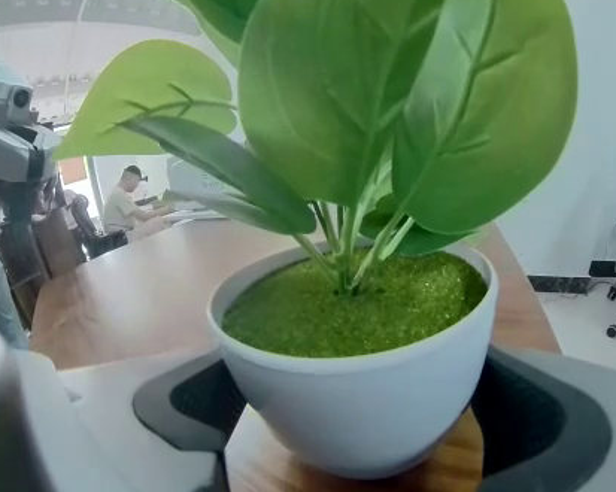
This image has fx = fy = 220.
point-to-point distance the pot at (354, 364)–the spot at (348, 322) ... 2.9 cm
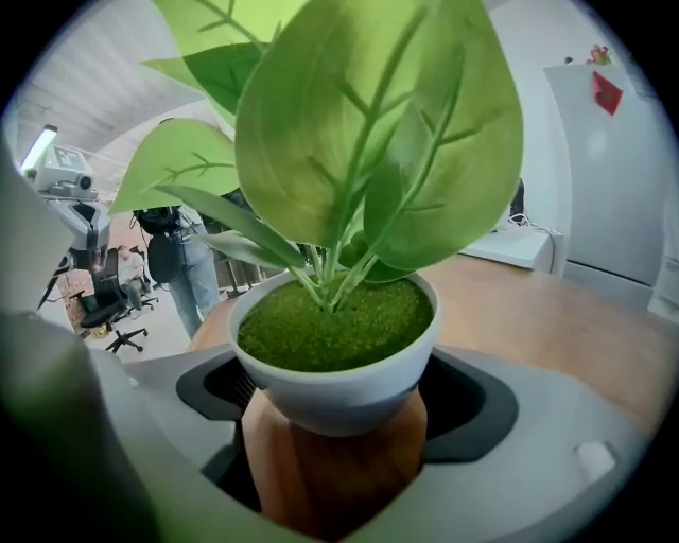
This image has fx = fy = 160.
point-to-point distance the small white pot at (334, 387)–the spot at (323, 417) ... 3.4 cm
